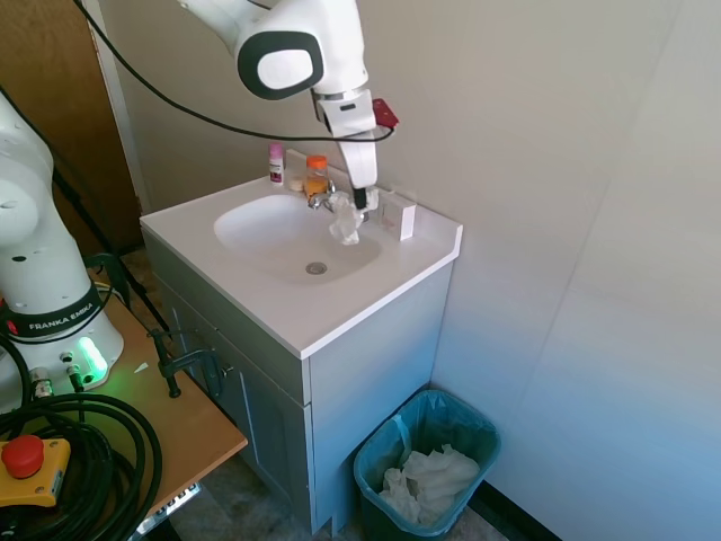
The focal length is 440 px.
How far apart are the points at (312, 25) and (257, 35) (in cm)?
7.0
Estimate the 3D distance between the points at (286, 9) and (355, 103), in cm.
14.1
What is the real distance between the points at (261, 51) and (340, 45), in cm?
10.3
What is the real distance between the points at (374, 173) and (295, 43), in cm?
19.5
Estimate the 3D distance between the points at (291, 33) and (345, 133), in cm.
13.7
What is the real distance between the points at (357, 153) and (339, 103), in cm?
7.5
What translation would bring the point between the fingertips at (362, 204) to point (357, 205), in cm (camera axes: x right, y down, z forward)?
-0.8, 0.3, -1.0
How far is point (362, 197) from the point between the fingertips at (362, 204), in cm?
2.3
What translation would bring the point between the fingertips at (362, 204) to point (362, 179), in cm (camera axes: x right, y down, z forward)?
-0.1, -1.4, -14.6
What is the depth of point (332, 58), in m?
0.582
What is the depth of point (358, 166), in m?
0.627
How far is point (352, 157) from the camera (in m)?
0.619
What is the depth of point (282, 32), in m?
0.543
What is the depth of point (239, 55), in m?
0.555
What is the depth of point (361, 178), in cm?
63.9
